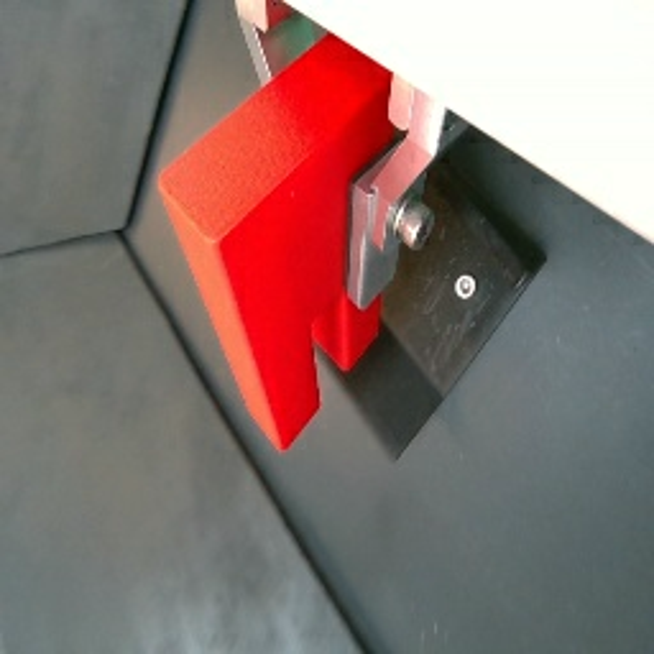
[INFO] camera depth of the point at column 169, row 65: 13.0 inches
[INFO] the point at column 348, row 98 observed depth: 4.0 inches
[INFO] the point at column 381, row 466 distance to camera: 10.5 inches
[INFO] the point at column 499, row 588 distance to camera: 9.1 inches
